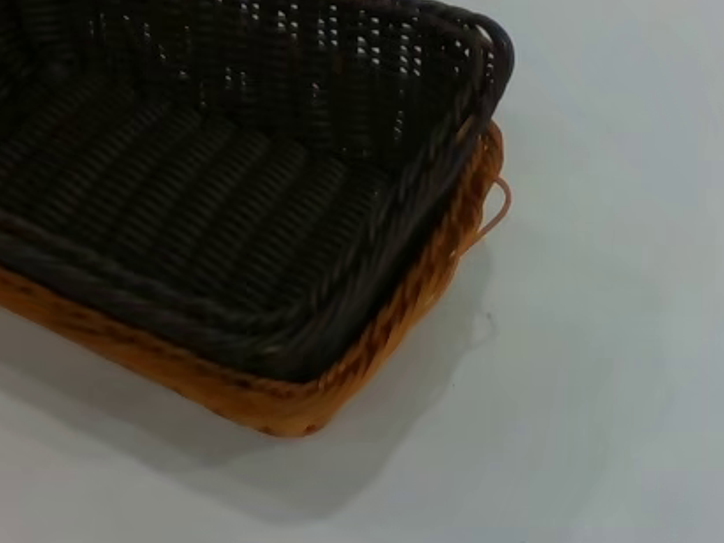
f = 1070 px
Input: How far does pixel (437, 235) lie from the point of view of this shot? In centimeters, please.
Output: I'd estimate 47.5 centimeters.
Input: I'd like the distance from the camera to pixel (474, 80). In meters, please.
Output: Around 0.477 meters.
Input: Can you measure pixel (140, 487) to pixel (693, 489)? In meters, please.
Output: They're about 0.265 meters apart.
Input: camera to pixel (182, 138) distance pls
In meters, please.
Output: Its depth is about 0.626 meters.
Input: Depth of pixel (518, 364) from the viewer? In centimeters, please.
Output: Depth: 55.0 centimeters.
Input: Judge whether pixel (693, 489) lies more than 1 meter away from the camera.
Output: Nope.
